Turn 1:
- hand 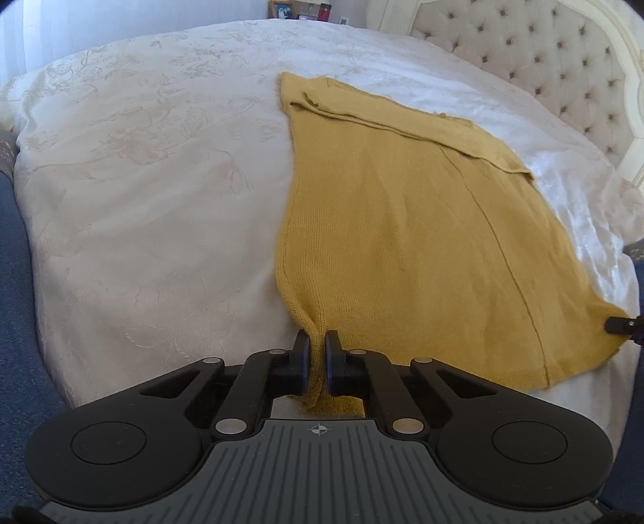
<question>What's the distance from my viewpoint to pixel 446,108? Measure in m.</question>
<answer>0.508 meters, roughly.</answer>
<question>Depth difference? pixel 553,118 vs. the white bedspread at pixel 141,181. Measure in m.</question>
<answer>Approximately 0.603 meters.</answer>
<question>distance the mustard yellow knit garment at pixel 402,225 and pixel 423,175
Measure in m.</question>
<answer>Looks like 0.101 meters.</answer>
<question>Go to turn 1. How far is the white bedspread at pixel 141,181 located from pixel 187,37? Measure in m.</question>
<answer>I'd say 0.548 meters.</answer>
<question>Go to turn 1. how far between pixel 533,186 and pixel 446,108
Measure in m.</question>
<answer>~0.243 meters</answer>
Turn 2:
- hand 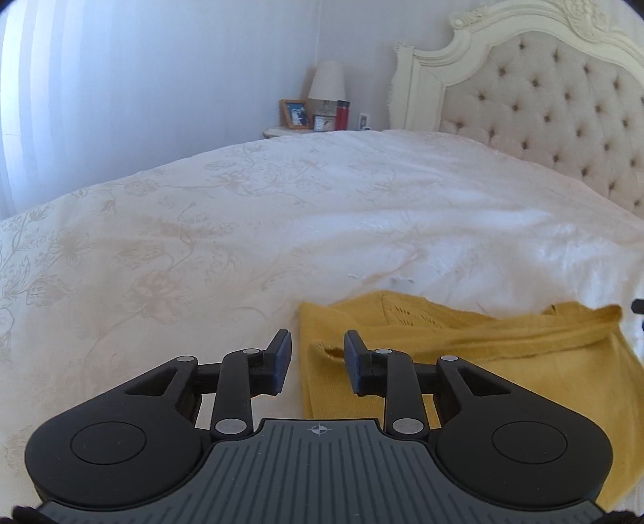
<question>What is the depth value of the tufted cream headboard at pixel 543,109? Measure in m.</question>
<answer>It's 0.873 meters away.</answer>
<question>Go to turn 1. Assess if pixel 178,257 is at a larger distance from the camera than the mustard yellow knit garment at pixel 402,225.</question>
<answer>no</answer>
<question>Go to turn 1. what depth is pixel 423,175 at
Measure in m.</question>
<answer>The camera is 0.296 meters from pixel 423,175.</answer>
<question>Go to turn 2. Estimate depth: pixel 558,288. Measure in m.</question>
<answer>Looks like 0.330 meters.</answer>
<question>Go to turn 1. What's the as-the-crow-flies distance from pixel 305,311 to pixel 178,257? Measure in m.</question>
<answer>Best guess: 0.089 meters.</answer>
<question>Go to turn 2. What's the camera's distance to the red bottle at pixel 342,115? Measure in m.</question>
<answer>Somewhere near 1.252 meters.</answer>
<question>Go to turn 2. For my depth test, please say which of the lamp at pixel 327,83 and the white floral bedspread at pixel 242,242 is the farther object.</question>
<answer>The lamp is further.</answer>
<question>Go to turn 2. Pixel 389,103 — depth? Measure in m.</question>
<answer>It's about 1.327 meters away.</answer>
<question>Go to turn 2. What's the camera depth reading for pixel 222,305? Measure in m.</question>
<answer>The depth is 0.251 meters.</answer>
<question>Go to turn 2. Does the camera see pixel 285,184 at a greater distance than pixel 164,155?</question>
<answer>no</answer>
